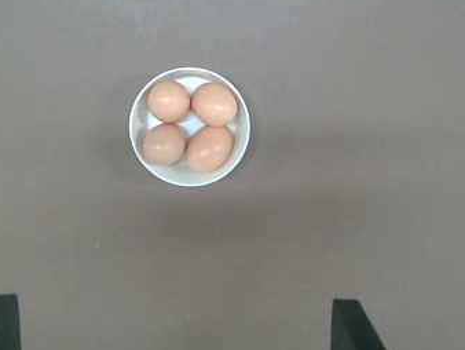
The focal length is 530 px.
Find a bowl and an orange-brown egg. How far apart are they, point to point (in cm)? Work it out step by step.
Bowl: at (191, 77), depth: about 55.0 cm
Orange-brown egg: at (164, 143), depth: about 52.3 cm
Offset in the image plane: about 7.2 cm
Depth offset = 55.0 - 52.3 = 2.7 cm
Straight-line distance = sqrt(offset in the image plane^2 + depth offset^2) = sqrt(7.2^2 + 2.7^2) = 7.7 cm
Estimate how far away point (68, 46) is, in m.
0.560
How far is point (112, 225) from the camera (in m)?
0.590
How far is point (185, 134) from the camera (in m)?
0.555
